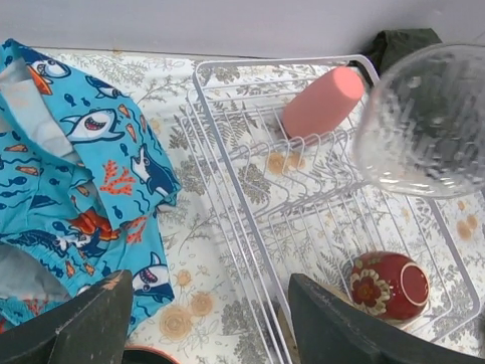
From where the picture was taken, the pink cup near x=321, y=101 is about 53 centimetres away.
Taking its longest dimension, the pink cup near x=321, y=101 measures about 13 centimetres.
